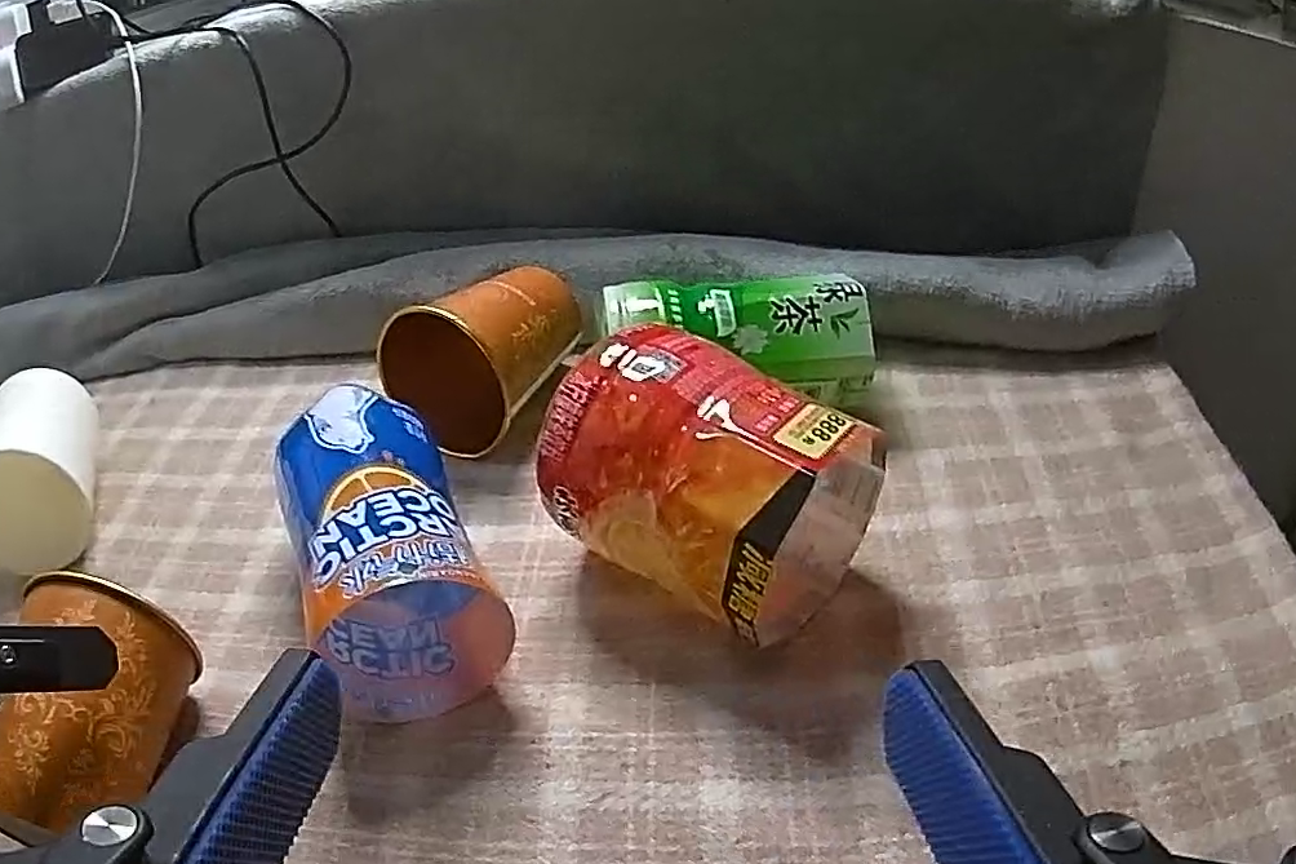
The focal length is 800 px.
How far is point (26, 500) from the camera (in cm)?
29.5
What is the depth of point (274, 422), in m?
0.398
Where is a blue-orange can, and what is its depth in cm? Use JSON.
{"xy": [389, 549], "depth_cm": 22.6}
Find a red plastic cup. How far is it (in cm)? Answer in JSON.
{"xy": [705, 478], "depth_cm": 22.9}
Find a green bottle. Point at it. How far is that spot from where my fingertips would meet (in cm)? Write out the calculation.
Where the fingertips would meet: at (613, 673), depth ≈ 12.9 cm
Green bottle: at (757, 329), depth ≈ 32.2 cm
Ahead = object depth − fingertip depth = 32.2 − 12.9 = 19.3 cm
Right of the fingertips ≈ 6.1 cm
Down from the fingertips ≈ -8.8 cm
Total distance = √(ahead² + right² + down²) = √(19.3² + 6.1² + (-8.8)²) = 22.1 cm
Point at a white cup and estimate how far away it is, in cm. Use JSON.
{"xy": [34, 472], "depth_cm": 29.1}
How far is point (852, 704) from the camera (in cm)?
23.8
